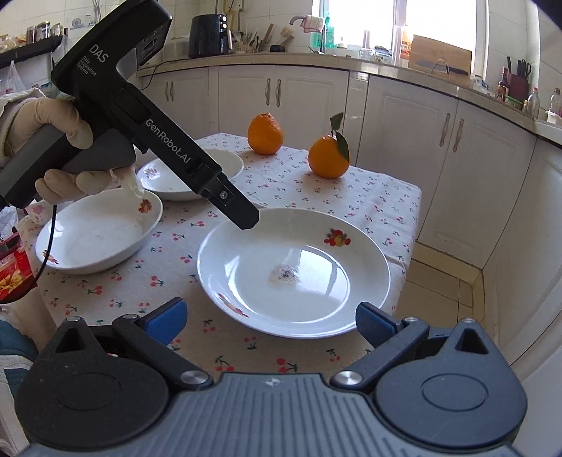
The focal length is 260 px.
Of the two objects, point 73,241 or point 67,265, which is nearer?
point 67,265

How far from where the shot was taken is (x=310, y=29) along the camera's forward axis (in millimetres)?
1117

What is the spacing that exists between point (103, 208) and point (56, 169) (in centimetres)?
21.8

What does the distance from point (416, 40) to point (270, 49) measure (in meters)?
0.947

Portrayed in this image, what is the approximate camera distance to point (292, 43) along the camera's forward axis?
54.11 inches

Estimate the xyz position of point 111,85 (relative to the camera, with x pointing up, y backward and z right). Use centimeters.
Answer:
(9.0, -11.0, -9.3)

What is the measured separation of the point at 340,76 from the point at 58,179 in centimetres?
113.3

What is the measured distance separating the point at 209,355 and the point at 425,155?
1089 mm

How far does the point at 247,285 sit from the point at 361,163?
103.4 cm

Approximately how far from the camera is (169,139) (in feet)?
0.408

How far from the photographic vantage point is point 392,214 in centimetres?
39.6

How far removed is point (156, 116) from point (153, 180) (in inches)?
13.29

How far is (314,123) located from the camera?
1129 mm

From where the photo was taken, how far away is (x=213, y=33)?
1171 mm

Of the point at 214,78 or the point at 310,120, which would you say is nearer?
the point at 310,120

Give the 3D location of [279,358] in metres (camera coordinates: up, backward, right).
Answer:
(-0.092, -0.191, 0.006)

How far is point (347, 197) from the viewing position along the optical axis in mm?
429

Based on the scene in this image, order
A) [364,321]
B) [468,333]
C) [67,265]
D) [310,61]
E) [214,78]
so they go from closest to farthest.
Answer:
[468,333], [364,321], [67,265], [310,61], [214,78]

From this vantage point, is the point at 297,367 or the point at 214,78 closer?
the point at 297,367

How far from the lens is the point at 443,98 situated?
744 millimetres

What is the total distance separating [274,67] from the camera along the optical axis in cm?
107.3

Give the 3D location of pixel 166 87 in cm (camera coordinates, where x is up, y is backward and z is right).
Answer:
(108.3, -150.1, -73.9)

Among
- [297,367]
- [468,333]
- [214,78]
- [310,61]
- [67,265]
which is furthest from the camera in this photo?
[214,78]
